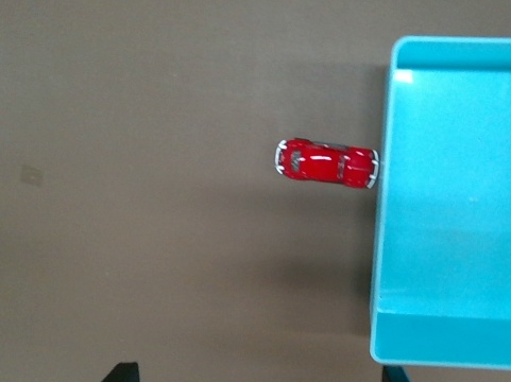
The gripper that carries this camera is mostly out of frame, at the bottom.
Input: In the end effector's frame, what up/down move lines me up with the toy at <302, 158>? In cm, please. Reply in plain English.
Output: The gripper's vertical error to the toy at <302, 158>, expressed in its own frame, is 10.0 cm up.
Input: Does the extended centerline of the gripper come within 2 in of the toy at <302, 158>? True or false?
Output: false
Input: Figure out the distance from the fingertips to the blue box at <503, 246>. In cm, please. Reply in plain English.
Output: The gap between the jaw tips and the blue box at <503, 246> is about 42.4 cm.
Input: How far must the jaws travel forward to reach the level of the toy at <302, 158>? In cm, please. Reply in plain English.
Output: The approach depth from the fingertips to the toy at <302, 158> is about 30.4 cm.
